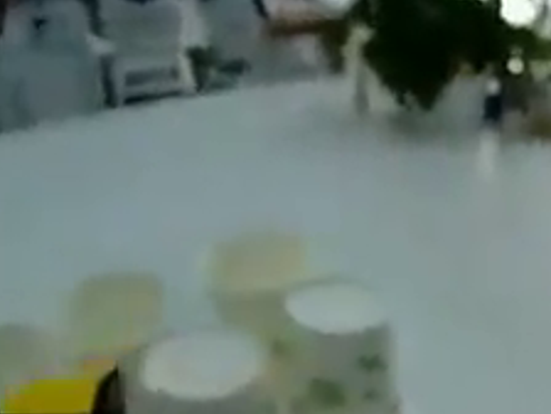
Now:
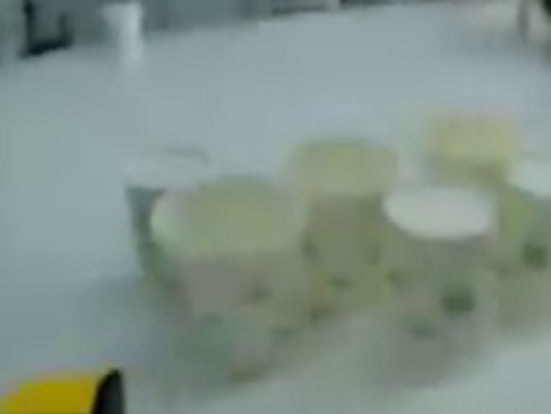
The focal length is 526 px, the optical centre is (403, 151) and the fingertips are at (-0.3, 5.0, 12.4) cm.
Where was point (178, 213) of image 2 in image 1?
out of view
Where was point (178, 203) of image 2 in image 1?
out of view
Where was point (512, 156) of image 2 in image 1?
[299, 283]
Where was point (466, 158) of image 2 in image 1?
[250, 290]
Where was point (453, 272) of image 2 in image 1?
out of view
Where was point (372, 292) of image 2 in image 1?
out of view
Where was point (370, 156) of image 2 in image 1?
[139, 297]
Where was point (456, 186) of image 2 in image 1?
[226, 330]
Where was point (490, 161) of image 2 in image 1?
[276, 290]
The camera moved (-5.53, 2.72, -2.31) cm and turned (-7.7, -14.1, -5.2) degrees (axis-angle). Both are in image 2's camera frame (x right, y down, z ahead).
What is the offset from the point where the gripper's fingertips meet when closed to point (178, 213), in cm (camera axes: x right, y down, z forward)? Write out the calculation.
In image 1: out of view, so can't triangulate
Estimated depth ≈ 22.8 cm
Right of the camera ≈ -10.5 cm
Down from the camera ≈ 2.9 cm
Offset = (right, down, depth) − fingertips = (-10.5, 2.9, 22.8) − (-0.3, 5.0, 12.4) = (-10.2, -2.1, 10.4) cm
Would the fingertips close on that exact spot? no
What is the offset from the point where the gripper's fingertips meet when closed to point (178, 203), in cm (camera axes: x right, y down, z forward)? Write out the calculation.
In image 1: out of view, so can't triangulate
Estimated depth ≈ 23.4 cm
Right of the camera ≈ -10.8 cm
Down from the camera ≈ 2.5 cm
Offset = (right, down, depth) − fingertips = (-10.8, 2.5, 23.4) − (-0.3, 5.0, 12.4) = (-10.5, -2.5, 11.0) cm
Would the fingertips close on that exact spot? no
